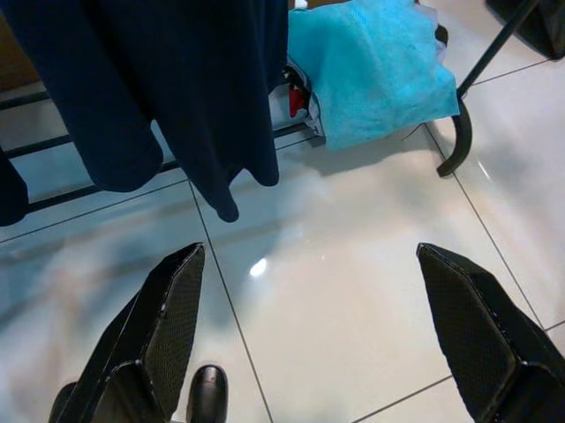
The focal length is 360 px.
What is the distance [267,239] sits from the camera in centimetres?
77.5

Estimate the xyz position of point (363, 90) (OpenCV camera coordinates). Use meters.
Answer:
(0.151, -0.228, 0.681)

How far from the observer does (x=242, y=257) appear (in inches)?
29.62

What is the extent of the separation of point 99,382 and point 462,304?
80 millimetres

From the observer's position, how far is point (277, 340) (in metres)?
0.690

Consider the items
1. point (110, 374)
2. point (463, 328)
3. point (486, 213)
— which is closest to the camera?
point (110, 374)

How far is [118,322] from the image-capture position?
0.076 metres

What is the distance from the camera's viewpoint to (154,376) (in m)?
0.071

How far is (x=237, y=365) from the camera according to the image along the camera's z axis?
26.25 inches

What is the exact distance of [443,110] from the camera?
0.728m

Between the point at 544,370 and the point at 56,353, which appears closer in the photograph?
the point at 544,370

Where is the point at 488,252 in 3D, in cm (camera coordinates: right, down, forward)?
(46.2, 10.0, 79.9)

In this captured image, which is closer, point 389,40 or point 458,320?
point 458,320

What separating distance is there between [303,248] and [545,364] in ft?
2.335

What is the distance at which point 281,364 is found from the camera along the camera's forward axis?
67.3cm

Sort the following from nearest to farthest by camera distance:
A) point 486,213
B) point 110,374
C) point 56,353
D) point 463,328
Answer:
point 110,374, point 463,328, point 56,353, point 486,213

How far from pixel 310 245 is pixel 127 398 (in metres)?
0.719

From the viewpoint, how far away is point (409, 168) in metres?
0.866

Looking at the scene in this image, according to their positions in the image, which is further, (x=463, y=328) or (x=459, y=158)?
(x=459, y=158)

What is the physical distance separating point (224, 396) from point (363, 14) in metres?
0.755

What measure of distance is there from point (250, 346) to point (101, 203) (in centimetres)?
45.9

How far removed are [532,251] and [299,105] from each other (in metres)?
0.628

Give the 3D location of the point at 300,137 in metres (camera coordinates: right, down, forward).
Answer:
(0.039, -0.175, 0.876)
